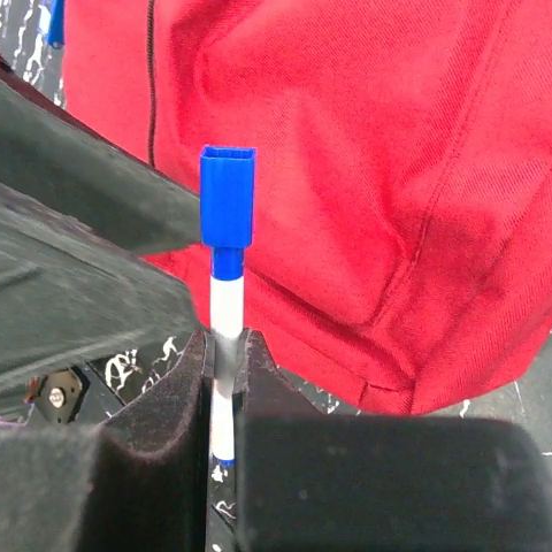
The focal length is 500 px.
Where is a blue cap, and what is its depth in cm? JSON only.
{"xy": [225, 161], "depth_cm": 11.6}
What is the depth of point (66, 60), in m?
0.406
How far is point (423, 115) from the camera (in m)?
0.217
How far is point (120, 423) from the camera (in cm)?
7.7
